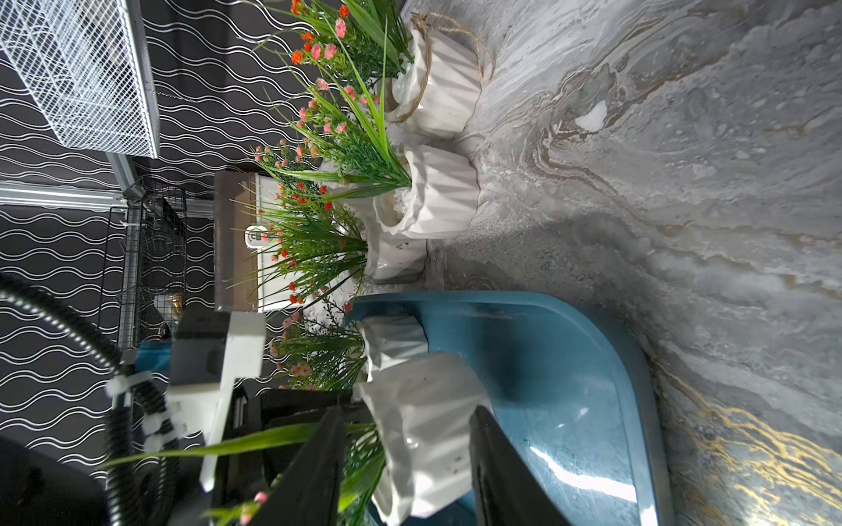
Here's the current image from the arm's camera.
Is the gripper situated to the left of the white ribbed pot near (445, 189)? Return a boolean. True
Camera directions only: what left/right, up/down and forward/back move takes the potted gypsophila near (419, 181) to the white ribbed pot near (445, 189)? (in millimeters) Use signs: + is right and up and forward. +25, -3, +13
